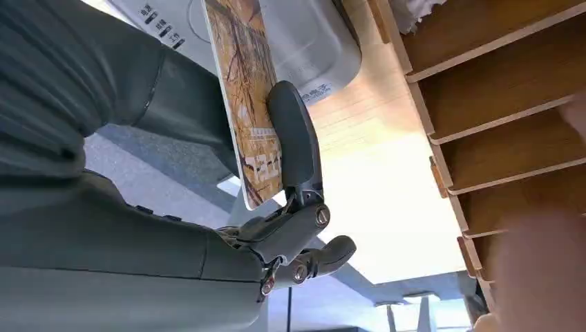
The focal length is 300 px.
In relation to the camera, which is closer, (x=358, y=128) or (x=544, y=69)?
(x=544, y=69)

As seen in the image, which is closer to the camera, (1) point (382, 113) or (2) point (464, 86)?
(2) point (464, 86)

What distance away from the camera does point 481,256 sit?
0.144 m

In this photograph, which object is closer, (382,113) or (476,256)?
(476,256)

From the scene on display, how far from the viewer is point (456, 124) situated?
0.363 feet

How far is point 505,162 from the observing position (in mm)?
117

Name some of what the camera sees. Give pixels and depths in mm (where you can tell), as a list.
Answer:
- card (245, 97)
- sensor (305, 41): 150 mm

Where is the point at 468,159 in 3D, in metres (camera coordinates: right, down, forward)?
(0.074, -0.004, 0.125)

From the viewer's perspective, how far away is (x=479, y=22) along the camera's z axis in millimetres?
101

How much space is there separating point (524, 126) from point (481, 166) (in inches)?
0.95

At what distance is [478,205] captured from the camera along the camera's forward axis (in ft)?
0.443

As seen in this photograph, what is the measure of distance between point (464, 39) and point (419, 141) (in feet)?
0.504

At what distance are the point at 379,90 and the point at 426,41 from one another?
0.097 m

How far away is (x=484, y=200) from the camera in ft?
0.444

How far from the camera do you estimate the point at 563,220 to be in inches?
4.62

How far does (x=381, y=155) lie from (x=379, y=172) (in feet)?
0.080

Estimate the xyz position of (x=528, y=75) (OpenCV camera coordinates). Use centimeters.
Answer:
(8.5, -3.4, 10.7)

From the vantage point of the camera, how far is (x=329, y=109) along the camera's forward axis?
0.219 metres
